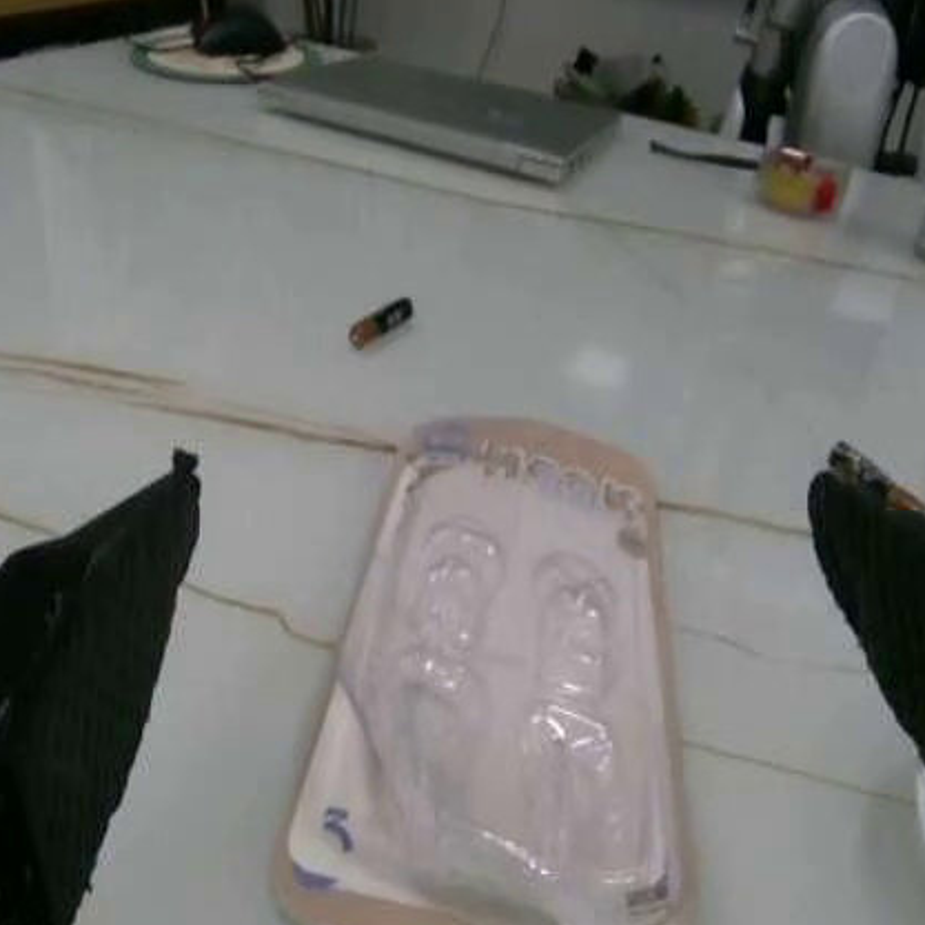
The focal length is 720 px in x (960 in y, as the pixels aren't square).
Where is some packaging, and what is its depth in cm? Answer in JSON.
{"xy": [486, 812], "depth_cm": 19.2}
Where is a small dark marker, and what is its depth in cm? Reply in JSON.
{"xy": [382, 320], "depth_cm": 37.8}
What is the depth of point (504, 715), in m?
0.214
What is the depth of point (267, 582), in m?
0.254
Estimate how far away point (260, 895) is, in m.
0.179
